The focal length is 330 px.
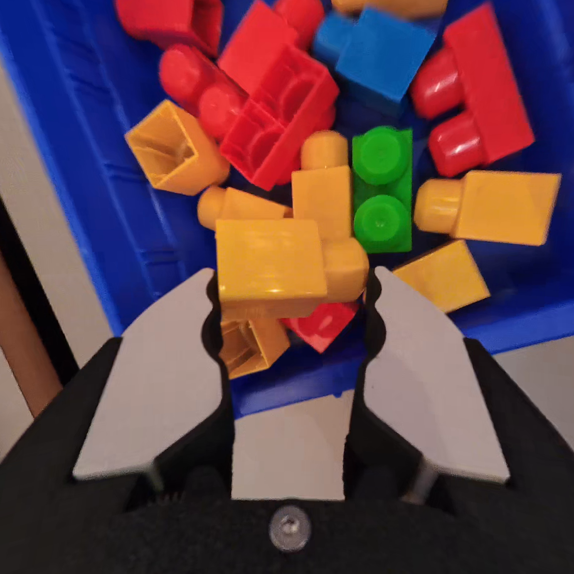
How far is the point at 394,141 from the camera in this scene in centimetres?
15.9

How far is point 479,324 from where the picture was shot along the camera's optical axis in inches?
6.05

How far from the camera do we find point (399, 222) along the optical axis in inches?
6.43

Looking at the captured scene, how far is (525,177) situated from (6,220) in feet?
1.33

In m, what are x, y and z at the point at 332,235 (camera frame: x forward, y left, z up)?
(0.181, -0.025, 0.028)

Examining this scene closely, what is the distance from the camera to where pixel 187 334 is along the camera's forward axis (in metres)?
0.09

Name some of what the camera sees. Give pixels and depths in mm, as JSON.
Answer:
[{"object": "green two-stud block", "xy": [382, 190], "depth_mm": 179}, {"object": "blue bin", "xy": [78, 78], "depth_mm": 173}, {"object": "yellow one-stud block", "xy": [272, 262], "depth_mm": 118}]

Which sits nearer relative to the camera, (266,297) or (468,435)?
(468,435)

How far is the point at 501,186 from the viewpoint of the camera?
15.5 centimetres

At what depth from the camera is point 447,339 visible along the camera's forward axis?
0.289ft

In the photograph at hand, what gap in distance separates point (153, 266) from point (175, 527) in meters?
0.15

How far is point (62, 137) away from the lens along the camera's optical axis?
156mm

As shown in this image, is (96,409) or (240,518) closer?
(240,518)

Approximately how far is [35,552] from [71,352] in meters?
0.32

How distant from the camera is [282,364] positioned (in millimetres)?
208

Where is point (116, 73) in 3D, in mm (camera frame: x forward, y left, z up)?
(197, 97, 122)

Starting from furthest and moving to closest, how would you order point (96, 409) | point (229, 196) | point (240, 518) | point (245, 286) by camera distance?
point (229, 196) > point (245, 286) > point (96, 409) > point (240, 518)

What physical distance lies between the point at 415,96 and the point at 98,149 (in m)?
0.16
